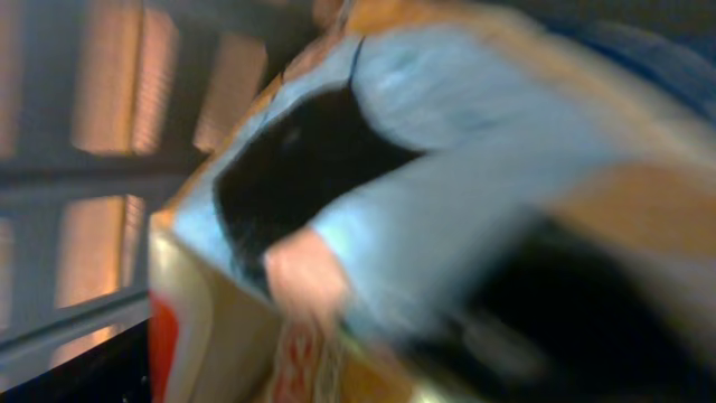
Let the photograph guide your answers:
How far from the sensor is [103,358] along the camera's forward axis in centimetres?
7.0

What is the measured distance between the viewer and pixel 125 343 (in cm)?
7.6
